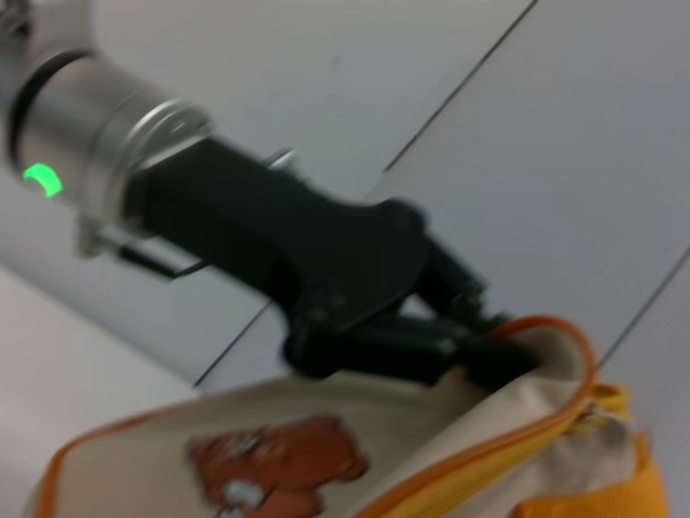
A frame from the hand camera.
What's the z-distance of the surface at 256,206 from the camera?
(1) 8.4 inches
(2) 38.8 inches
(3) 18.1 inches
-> (1) 8.4 inches
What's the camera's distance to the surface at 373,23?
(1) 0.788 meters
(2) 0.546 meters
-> (1) 0.788 meters
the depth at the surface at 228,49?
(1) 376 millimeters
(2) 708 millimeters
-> (2) 708 millimeters
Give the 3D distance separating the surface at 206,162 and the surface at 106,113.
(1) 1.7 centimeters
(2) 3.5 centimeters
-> (2) 3.5 centimeters
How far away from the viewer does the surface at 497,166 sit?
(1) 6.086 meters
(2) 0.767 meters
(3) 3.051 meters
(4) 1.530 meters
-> (2) 0.767 meters
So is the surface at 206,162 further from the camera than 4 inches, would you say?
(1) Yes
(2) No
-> (1) Yes
